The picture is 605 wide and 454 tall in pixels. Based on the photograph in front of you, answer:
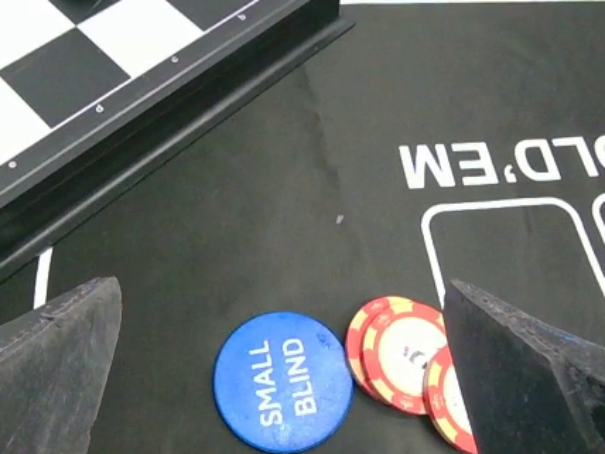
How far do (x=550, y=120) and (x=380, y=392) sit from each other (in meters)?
0.161

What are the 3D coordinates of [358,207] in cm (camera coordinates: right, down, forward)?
(2.3, -0.8, 23.4)

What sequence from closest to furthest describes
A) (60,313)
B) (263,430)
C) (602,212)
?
(60,313)
(263,430)
(602,212)

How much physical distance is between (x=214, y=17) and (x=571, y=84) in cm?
18.1

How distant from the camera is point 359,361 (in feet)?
0.647

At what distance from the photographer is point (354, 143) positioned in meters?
0.249

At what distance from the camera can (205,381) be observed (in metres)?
0.195

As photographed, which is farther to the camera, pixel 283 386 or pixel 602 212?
pixel 602 212

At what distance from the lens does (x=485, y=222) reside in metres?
0.237

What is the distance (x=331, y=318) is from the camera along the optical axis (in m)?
0.211

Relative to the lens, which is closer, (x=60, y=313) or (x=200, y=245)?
(x=60, y=313)

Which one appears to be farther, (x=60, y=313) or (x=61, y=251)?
(x=61, y=251)

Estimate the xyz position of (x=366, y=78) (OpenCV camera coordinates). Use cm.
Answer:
(3.1, -7.2, 26.8)

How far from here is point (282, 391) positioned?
19.1 cm

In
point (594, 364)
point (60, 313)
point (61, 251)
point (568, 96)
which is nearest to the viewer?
point (594, 364)

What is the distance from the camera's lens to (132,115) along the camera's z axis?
0.651 ft

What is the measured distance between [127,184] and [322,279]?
0.089m

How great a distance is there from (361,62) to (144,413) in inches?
7.36

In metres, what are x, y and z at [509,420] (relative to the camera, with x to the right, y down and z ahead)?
(0.041, 0.038, 0.109)

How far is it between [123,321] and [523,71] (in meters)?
0.225

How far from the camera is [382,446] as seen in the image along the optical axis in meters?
0.191

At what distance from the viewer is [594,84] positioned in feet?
0.924

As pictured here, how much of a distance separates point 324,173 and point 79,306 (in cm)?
13.9
